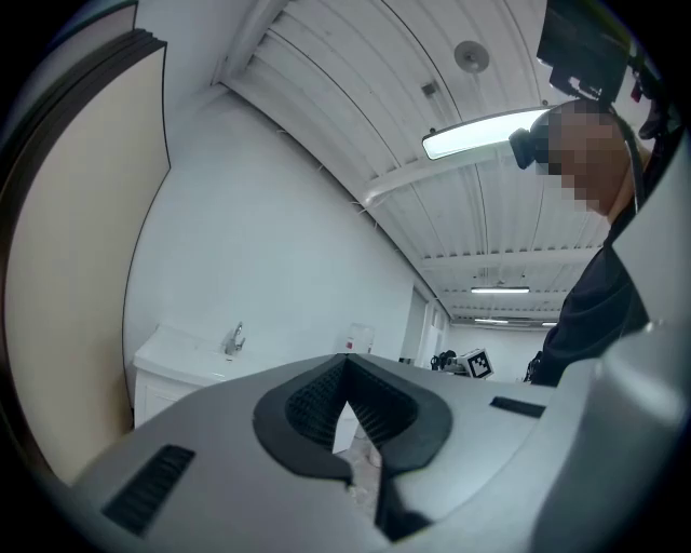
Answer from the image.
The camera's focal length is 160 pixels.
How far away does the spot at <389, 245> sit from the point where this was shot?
about 2678mm

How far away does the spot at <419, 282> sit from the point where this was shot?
about 3617mm

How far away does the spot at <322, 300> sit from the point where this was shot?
about 1668mm

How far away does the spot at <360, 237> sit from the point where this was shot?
about 2138mm

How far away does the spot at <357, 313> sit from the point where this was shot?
about 2049mm

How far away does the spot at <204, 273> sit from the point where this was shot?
about 931mm

